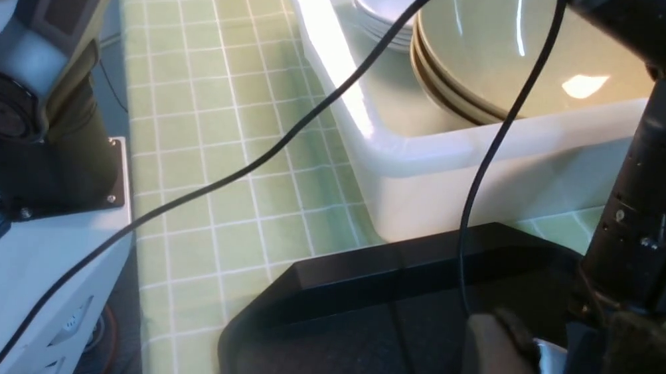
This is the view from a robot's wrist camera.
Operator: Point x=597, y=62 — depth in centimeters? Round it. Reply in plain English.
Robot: That's 53 cm.
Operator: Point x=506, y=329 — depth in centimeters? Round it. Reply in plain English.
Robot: That's 11 cm.
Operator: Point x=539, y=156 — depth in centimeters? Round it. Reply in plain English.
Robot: That's 42 cm.
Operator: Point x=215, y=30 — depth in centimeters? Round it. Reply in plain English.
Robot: That's 67 cm.
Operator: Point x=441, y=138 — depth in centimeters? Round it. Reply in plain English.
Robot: That's 39 cm.
